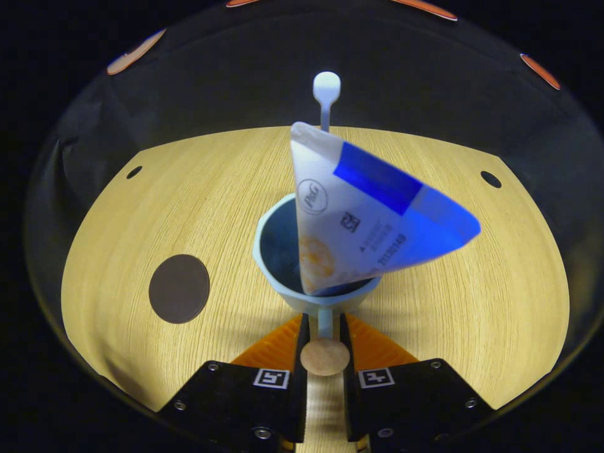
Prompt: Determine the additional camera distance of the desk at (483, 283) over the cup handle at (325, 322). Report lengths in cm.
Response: 4.6

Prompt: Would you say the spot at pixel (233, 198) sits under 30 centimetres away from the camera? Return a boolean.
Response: True

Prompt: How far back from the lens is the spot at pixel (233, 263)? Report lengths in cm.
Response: 19.1

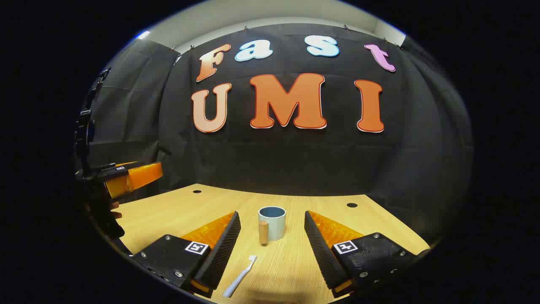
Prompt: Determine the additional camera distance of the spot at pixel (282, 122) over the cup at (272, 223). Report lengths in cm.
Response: 29.6

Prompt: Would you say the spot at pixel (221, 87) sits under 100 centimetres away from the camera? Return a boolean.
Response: True

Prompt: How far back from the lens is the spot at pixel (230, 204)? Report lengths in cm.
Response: 51.7

